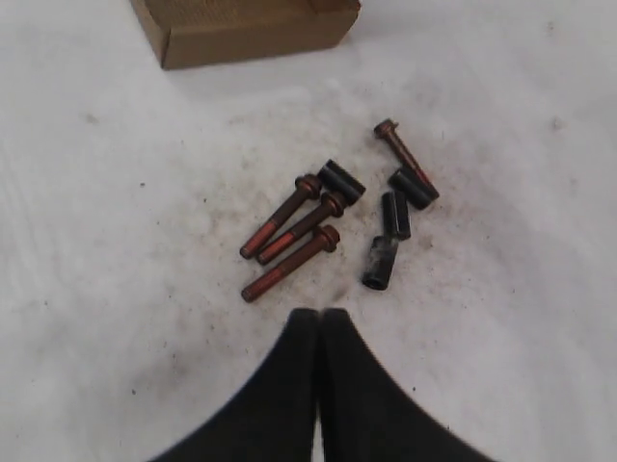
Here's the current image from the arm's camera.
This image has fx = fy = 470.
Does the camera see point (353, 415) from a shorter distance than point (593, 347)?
Yes
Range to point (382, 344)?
Point (382, 344) sits about 0.306 m away.
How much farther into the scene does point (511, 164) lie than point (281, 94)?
It's 0.062 m farther away.
